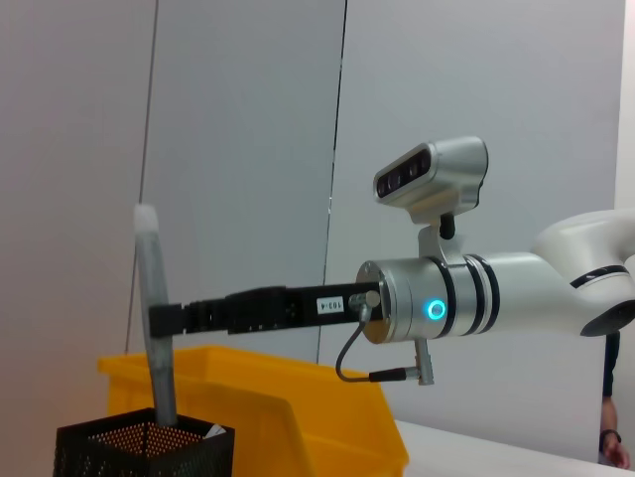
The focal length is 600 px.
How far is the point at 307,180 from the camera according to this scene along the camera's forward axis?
88.8cm

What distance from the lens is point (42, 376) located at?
20.53 inches

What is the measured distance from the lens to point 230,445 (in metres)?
0.354

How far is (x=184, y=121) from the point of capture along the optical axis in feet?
2.148

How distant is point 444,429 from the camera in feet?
2.819

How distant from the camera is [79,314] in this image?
1.811 ft

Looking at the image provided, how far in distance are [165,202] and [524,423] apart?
0.554 meters

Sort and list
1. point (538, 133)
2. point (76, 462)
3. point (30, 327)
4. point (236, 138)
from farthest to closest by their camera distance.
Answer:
1. point (538, 133)
2. point (236, 138)
3. point (30, 327)
4. point (76, 462)

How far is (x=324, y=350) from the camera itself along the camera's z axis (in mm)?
945

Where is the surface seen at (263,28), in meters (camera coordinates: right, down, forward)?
(-0.061, -0.270, 0.772)

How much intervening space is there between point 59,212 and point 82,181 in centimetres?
3.7

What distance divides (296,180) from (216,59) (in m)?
0.222

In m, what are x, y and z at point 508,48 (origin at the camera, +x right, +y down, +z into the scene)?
(0.275, -0.270, 0.852)

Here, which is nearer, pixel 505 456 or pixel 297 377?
pixel 297 377

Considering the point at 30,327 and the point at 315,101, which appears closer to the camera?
the point at 30,327

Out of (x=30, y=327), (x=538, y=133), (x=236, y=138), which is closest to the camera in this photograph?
(x=30, y=327)

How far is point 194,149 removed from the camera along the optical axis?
67.1 centimetres

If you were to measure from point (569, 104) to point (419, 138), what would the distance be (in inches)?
8.04

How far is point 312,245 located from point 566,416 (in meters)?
0.415

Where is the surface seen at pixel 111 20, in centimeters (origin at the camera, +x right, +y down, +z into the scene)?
(-18.5, -20.4, 56.5)

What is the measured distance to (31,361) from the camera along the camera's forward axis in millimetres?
513

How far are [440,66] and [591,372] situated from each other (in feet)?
1.546

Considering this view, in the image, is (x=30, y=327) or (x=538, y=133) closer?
(x=30, y=327)
